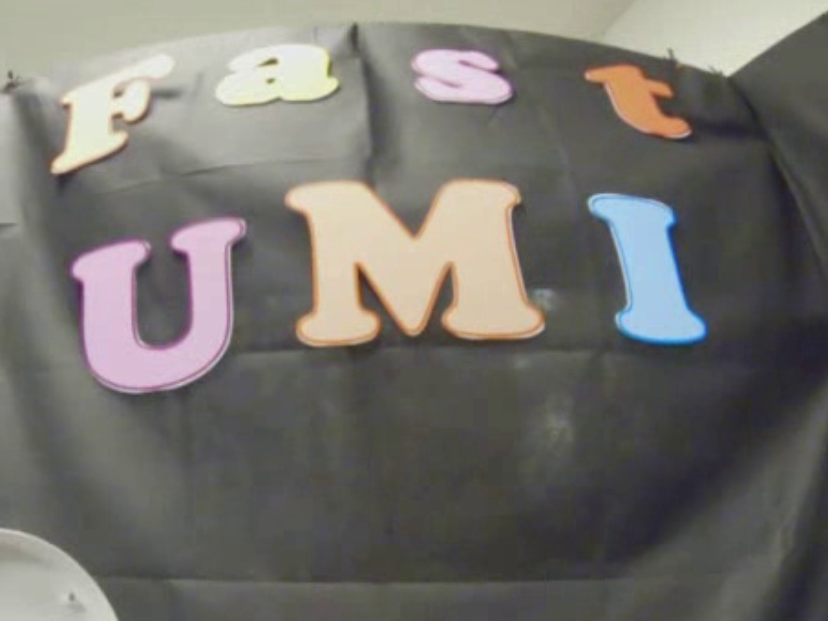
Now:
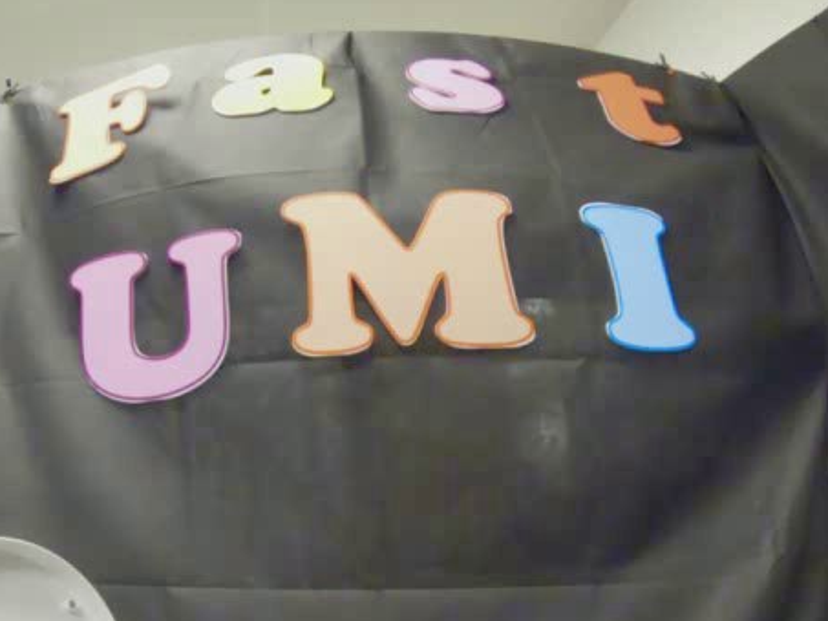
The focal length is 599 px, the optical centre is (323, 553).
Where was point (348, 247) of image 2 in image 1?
[354, 236]
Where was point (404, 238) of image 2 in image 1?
[411, 227]
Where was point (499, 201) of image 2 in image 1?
[507, 191]
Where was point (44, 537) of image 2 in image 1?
[44, 530]
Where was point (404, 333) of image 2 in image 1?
[411, 323]
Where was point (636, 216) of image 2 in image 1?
[646, 208]
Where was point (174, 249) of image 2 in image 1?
[177, 238]
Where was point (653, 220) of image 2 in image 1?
[662, 211]
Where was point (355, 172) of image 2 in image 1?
[361, 161]
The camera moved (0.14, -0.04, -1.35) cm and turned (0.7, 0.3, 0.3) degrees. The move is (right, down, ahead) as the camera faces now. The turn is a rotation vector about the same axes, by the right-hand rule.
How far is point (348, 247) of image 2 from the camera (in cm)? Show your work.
In image 1: (354, 236)
Lens distortion: too large to triangulate
Depth by eye ≈ 79.1 cm
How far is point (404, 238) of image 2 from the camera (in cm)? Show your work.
In image 1: (411, 227)
Lens distortion: too large to triangulate
Depth by eye ≈ 78.7 cm
